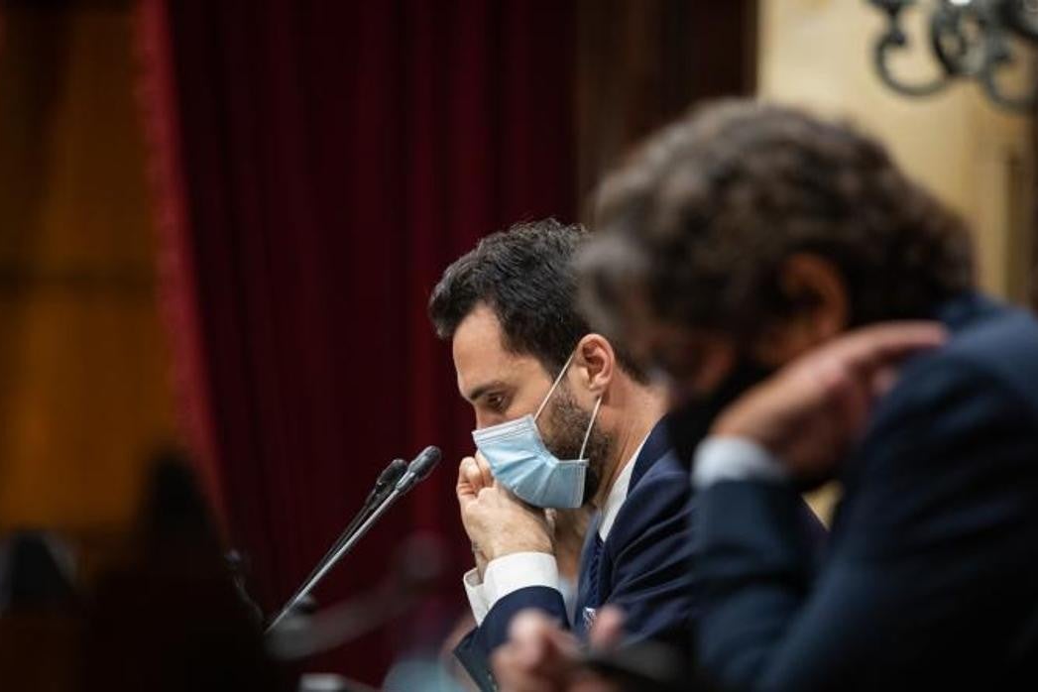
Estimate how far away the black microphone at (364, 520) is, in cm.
608.9
